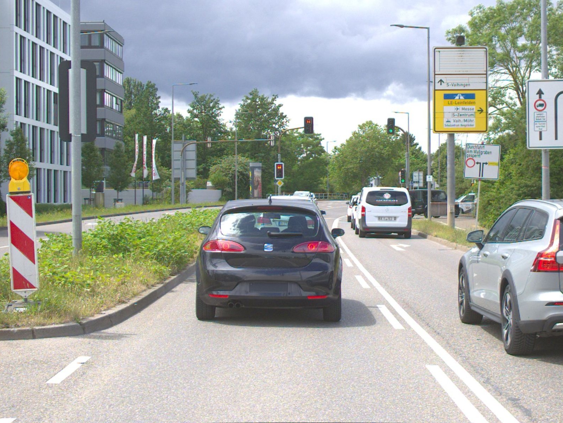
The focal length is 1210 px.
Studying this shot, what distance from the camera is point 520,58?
205 ft

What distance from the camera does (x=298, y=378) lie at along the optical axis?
9.99 metres

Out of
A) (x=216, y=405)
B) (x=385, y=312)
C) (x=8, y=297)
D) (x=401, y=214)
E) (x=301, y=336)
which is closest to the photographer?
(x=216, y=405)

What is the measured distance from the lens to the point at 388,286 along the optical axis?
66.1 feet

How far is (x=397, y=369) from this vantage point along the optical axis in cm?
1058

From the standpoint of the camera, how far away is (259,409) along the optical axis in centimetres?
860

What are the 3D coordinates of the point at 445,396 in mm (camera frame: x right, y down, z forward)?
(1247, 1396, 9161)

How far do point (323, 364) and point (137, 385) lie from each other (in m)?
1.99

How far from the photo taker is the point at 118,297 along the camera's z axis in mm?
14835

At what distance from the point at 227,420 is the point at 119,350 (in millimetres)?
3652

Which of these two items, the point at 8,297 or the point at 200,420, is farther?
the point at 8,297

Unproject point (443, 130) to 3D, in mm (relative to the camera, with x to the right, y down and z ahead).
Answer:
(6531, -3241, 48617)

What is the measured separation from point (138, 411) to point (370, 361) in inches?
124

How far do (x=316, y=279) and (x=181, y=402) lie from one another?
474 centimetres

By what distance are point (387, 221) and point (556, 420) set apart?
3450 cm

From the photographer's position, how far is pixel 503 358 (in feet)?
37.2

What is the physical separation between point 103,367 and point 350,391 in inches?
92.2

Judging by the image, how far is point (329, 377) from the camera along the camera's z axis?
1012cm

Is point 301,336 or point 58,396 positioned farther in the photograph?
point 301,336

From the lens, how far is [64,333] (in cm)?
1228

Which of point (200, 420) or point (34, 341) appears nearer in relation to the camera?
point (200, 420)

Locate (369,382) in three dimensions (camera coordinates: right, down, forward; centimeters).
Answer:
(73, 141, 1001)

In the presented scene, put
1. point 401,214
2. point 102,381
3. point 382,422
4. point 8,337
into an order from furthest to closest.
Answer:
point 401,214
point 8,337
point 102,381
point 382,422
